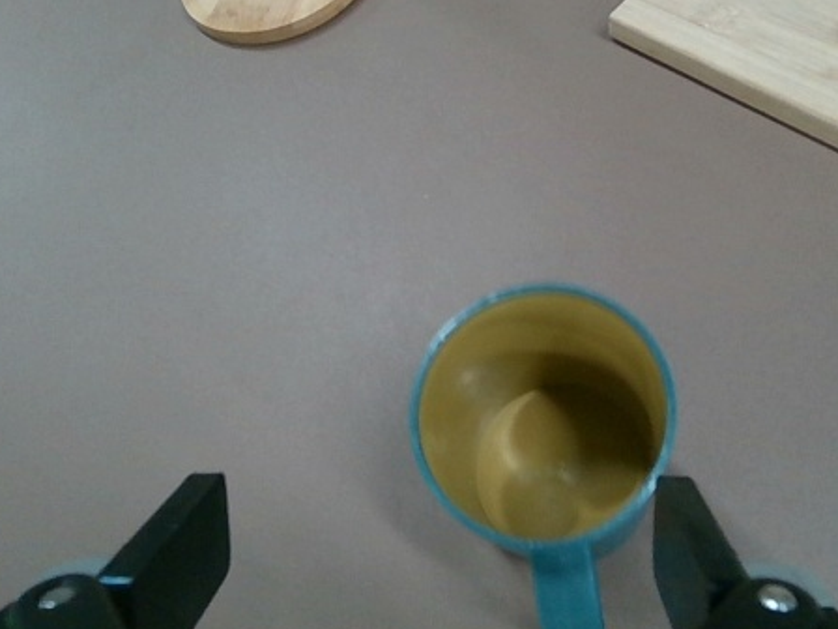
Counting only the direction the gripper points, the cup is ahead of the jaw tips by 148 millimeters.
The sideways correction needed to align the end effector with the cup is 35 millimeters right.
